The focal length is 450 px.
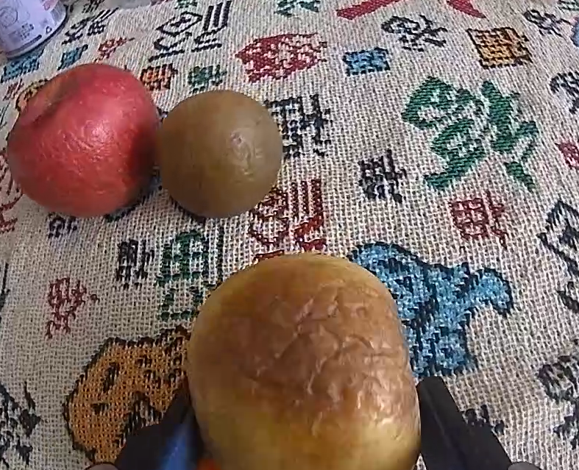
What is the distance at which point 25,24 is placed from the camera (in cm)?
27.7

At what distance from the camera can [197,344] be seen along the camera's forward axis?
10.1cm

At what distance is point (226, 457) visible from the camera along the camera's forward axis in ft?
0.298

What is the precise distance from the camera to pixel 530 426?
0.393ft

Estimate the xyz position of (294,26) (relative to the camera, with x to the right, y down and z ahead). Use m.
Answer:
(0.002, -0.120, 0.242)

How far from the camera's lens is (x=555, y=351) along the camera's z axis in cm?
13.0

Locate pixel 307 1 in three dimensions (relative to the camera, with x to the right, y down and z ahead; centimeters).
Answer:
(1.0, -14.4, 25.3)

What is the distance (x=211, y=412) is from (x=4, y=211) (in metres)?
0.190

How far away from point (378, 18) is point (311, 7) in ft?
0.140

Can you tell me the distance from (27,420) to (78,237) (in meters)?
0.084

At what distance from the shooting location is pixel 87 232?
0.192 metres

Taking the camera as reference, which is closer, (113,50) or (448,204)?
(448,204)

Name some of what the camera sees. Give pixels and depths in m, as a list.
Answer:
- red apple [82,140]: 0.154 m
- wrinkled yellow fruit [303,382]: 0.086 m

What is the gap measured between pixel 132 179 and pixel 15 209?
9.0cm

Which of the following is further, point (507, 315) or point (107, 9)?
point (107, 9)

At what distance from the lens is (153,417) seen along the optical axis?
144mm

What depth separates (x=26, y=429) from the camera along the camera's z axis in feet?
0.490

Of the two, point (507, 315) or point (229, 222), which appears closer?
point (507, 315)
